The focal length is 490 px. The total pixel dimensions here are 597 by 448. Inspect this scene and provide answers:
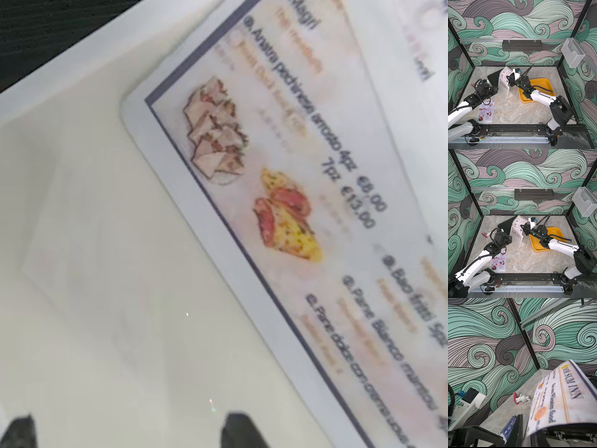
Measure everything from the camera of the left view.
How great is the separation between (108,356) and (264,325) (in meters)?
0.066

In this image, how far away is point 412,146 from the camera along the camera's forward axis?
13.1cm

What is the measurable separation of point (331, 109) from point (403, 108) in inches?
0.65

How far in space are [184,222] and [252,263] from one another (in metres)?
0.024

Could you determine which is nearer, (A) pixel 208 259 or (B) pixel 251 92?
(B) pixel 251 92

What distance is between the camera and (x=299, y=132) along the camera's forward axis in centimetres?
13.8

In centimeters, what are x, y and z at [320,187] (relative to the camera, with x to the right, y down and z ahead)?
(2.5, -1.0, 14.1)

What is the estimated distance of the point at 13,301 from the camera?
0.205 metres

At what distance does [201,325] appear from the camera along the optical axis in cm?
16.8

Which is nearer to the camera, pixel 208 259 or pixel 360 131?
pixel 360 131

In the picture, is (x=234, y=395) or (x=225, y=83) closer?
(x=225, y=83)

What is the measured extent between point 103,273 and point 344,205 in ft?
0.285

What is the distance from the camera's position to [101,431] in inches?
8.05

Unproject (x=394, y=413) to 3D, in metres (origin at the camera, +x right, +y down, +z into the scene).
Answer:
(0.044, 0.047, 0.154)

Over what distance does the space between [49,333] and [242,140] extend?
0.116m

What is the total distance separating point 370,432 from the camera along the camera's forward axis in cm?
15.9

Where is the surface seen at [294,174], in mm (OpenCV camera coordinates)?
(18, -13, 142)

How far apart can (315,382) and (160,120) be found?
3.35 inches

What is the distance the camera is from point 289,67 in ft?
0.436

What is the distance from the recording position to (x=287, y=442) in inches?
6.69

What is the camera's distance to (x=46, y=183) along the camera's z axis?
0.576 feet
